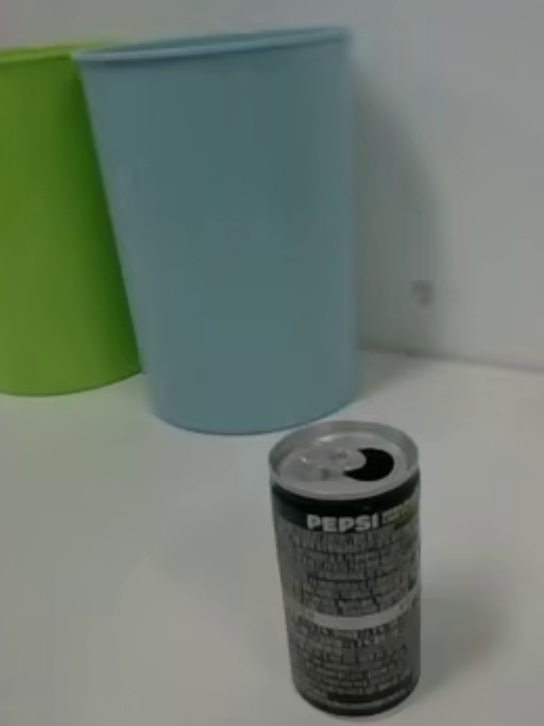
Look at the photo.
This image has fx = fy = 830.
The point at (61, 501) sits 47 cm from the camera.
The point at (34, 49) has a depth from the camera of 68 cm.
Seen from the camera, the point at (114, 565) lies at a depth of 41 cm.
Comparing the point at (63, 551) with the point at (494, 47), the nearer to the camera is the point at (63, 551).
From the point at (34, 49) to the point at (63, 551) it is 43 cm.
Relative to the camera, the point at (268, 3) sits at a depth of 59 cm.
